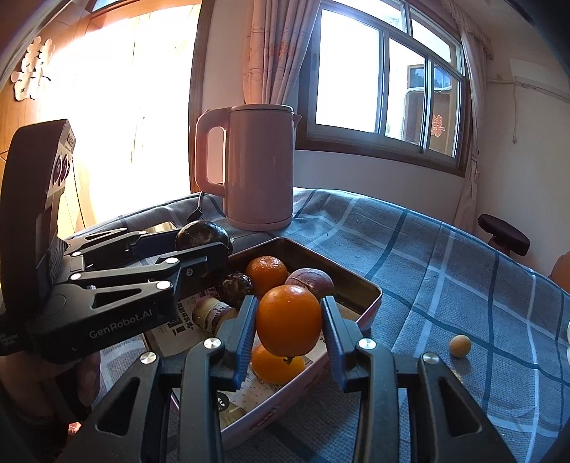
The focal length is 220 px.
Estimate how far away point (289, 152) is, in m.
0.374
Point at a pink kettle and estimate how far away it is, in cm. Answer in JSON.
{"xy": [261, 167], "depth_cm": 36.1}
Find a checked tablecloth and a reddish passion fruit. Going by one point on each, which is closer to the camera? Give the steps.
Checked tablecloth: pixel (445, 267), depth ≈ 29.2 cm
Reddish passion fruit: pixel (314, 281), depth ≈ 20.3 cm
Comparison: 20.3 < 29.2
Answer: reddish passion fruit
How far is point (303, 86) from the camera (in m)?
0.919
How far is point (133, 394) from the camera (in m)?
0.047
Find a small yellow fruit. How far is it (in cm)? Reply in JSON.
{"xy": [460, 346], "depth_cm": 15.9}
